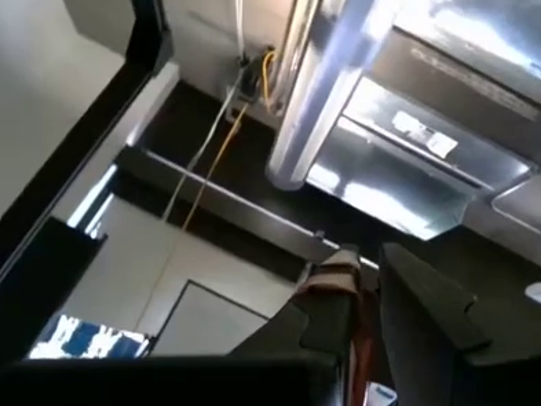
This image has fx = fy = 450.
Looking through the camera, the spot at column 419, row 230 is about 307 cm away.
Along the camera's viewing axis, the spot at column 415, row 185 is 261 cm out.
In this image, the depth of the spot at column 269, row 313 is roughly 318 cm.
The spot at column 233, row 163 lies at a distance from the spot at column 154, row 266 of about 94 cm.
